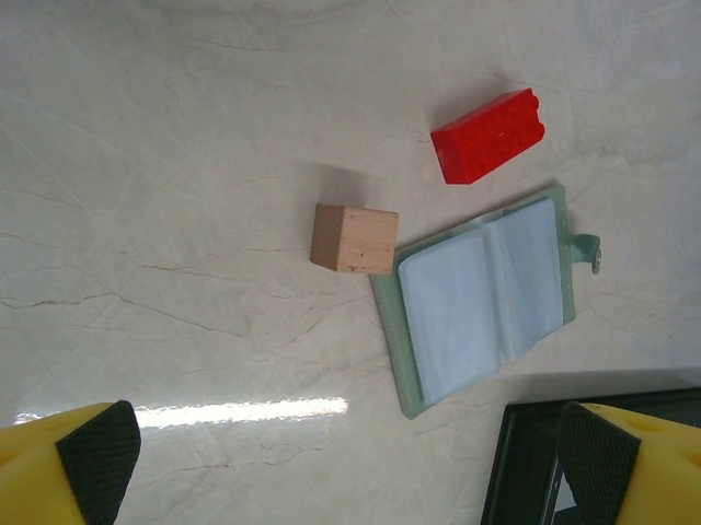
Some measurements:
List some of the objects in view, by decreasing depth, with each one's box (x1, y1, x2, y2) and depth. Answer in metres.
1. green card holder: [370, 185, 601, 419]; 0.311 m
2. black plastic tray: [481, 388, 701, 525]; 0.294 m
3. red toy brick: [430, 89, 544, 184]; 0.231 m
4. wooden block: [310, 205, 399, 275]; 0.191 m

